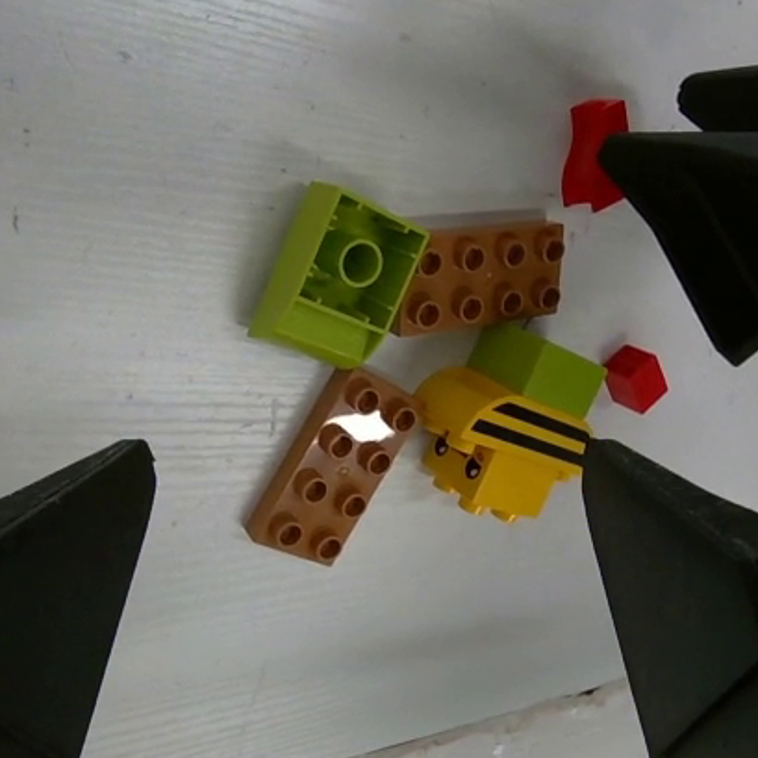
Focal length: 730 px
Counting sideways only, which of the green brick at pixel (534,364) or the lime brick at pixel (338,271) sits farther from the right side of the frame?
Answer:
The lime brick
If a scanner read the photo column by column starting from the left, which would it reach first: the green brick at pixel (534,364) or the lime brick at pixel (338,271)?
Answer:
The lime brick
